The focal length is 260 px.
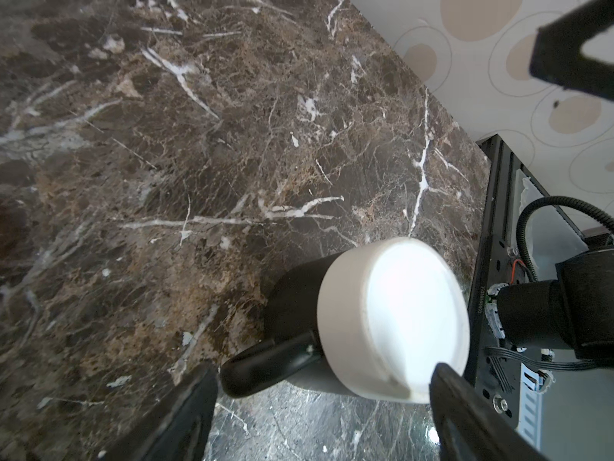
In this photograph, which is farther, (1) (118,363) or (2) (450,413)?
(1) (118,363)

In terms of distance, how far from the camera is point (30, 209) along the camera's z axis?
0.498 feet

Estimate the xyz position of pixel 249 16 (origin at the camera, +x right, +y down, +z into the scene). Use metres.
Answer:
(-0.058, -0.203, 0.265)

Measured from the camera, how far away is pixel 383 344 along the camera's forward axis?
0.106 meters

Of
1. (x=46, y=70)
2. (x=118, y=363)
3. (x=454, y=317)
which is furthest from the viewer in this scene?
(x=46, y=70)

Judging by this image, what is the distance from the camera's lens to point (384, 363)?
0.104 m

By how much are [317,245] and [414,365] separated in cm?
12.6

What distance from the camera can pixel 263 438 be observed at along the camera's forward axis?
0.538ft

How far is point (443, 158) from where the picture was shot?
1.130ft

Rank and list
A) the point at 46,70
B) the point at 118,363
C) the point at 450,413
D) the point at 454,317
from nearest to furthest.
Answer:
1. the point at 450,413
2. the point at 454,317
3. the point at 118,363
4. the point at 46,70

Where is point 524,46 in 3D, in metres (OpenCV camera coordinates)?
(0.314, -0.248, 0.350)

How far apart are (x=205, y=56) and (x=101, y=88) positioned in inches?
3.34

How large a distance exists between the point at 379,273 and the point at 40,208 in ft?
0.619

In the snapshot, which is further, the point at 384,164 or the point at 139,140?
the point at 384,164

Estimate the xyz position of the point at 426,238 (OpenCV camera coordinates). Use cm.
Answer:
(13.6, 0.8, 28.3)

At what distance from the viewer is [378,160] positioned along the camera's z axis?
28.5 cm

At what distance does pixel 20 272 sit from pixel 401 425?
0.267 metres

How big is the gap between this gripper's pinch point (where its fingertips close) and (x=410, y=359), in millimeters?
42

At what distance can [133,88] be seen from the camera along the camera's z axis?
195mm

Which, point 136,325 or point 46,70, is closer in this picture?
point 136,325

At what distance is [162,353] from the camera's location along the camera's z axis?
0.156 m

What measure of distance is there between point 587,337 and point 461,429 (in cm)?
21.4

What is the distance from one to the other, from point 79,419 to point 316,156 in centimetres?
22.8

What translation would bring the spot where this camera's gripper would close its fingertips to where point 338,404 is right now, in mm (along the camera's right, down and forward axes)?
(19, 70, 95)

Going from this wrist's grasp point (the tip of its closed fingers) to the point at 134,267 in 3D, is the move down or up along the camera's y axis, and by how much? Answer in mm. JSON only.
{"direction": "up", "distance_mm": 30}

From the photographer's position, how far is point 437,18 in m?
0.379

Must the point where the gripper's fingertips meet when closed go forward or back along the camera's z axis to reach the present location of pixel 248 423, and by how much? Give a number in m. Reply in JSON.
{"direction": "forward", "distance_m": 0.069}
